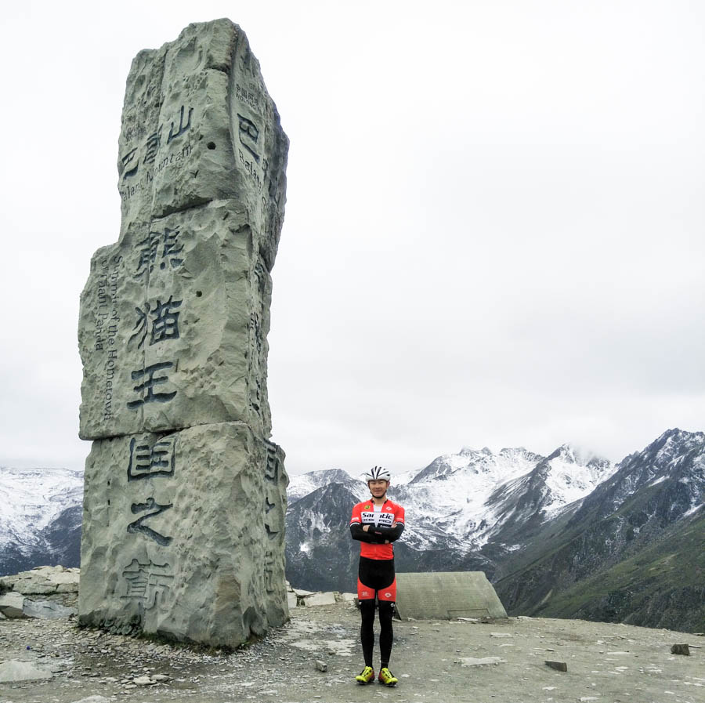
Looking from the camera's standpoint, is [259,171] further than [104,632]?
Yes

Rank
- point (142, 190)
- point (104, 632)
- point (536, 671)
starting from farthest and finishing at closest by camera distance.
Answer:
point (142, 190)
point (104, 632)
point (536, 671)

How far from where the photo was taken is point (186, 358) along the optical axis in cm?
907

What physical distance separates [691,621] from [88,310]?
66.1 m

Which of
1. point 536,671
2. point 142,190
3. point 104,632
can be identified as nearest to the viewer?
point 536,671

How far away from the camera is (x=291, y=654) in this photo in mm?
8094

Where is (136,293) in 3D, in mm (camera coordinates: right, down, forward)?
(-3639, -977, 10047)

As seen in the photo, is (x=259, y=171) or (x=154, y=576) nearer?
(x=154, y=576)

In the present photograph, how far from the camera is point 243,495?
27.7 feet

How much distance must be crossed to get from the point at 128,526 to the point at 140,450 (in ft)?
3.75

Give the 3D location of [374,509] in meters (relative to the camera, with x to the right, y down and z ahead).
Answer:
(0.26, 1.83, 6.91)

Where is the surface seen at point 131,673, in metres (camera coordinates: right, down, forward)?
(-2.56, 3.74, 6.93)

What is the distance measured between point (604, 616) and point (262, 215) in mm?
72746

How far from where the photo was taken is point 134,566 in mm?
8875

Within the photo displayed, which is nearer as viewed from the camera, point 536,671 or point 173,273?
point 536,671

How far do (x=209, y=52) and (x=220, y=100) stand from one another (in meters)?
0.98

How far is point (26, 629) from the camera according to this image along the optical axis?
9.33 metres

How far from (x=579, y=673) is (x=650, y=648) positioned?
2732 millimetres

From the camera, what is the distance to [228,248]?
920 cm

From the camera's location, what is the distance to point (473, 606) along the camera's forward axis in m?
12.1

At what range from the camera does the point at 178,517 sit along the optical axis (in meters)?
8.48

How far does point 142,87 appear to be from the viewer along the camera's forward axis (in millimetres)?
11258

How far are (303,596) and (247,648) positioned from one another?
600 centimetres
